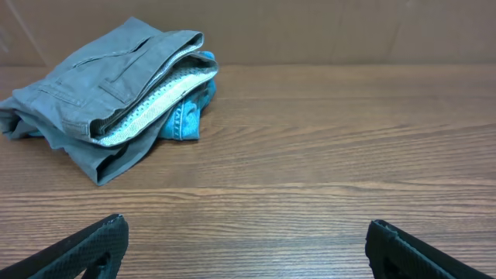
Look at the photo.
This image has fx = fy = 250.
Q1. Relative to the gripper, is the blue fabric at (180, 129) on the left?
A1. Yes.

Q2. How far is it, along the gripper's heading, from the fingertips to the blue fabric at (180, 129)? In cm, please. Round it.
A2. Approx. 26 cm.

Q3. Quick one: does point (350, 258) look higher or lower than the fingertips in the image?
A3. Lower.

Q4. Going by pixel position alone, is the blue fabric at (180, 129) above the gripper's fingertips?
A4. Yes.

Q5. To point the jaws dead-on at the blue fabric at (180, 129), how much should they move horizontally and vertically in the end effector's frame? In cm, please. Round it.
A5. Left: 10 cm, down: 7 cm.

